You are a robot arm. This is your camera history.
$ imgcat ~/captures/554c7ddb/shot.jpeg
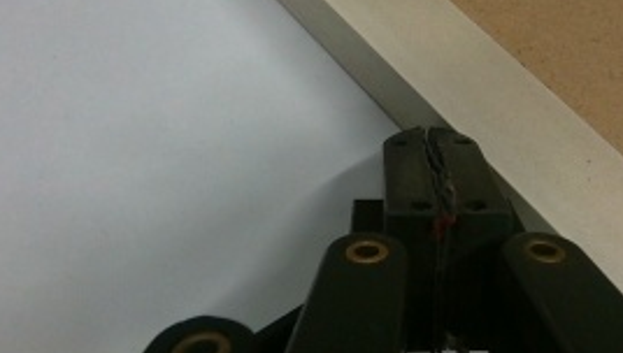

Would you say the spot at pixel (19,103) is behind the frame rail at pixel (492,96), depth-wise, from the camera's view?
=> yes
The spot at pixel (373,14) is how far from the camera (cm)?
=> I'd estimate 11.3 centimetres.
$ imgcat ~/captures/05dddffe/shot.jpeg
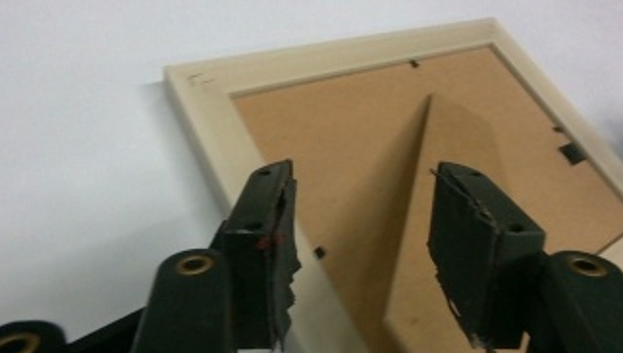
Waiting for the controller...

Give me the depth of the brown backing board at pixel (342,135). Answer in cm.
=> Around 22.3 centimetres.
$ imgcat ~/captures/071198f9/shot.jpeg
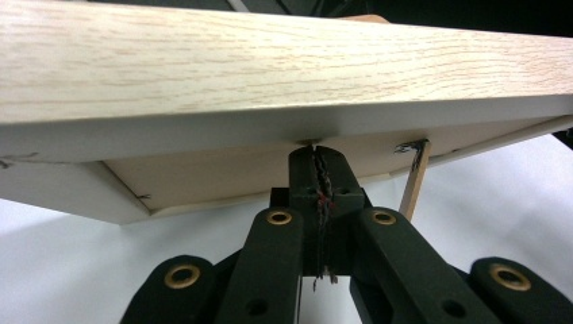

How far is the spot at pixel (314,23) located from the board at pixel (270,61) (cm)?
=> Best guess: 2.0 centimetres.
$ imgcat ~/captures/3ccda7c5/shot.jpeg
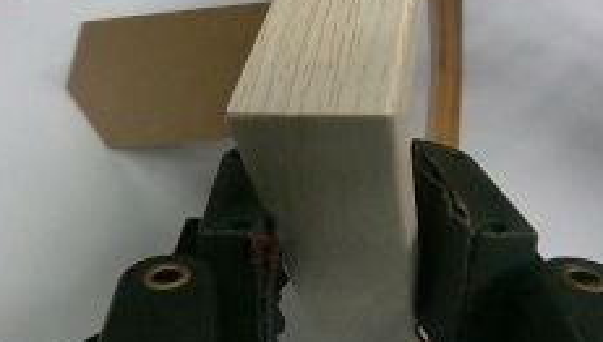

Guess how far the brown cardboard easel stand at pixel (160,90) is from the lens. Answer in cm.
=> About 27.6 centimetres from the camera.
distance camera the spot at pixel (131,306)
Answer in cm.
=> About 6.4 centimetres from the camera.
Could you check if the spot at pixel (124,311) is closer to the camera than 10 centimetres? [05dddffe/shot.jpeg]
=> no
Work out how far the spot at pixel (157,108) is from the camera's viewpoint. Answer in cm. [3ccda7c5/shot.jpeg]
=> I'd estimate 27.4 centimetres.
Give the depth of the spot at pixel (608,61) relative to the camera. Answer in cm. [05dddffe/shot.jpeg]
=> About 37.8 centimetres from the camera.
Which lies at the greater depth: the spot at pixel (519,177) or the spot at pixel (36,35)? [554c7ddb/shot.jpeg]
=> Farther: the spot at pixel (36,35)
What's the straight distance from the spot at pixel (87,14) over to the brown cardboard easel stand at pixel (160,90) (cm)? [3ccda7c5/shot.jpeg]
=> It comes to 9.8 centimetres.
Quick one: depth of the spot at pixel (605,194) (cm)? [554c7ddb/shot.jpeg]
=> The camera is 10.0 centimetres from the spot at pixel (605,194).
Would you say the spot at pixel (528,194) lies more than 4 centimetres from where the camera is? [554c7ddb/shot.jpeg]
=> yes
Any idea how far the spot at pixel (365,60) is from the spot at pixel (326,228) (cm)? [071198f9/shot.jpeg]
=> I'd say 4.8 centimetres.
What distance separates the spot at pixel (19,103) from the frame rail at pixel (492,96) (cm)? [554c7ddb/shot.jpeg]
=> Around 11.2 centimetres, point to point.
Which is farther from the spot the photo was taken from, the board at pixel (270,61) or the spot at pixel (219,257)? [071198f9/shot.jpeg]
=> The spot at pixel (219,257) is deeper.
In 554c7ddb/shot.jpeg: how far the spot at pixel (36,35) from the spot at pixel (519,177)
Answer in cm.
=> About 12.5 centimetres apart.
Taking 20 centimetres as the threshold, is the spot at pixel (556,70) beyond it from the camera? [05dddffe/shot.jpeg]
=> yes
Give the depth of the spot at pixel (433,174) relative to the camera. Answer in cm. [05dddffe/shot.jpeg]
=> That's 18.5 centimetres.
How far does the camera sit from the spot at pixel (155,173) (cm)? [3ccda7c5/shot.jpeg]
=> Its depth is about 27.6 centimetres.
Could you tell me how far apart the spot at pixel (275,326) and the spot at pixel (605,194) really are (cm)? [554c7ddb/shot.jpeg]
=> Best guess: 7.5 centimetres.
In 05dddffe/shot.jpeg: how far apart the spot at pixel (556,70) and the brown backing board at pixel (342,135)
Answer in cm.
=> They're about 23.3 centimetres apart.
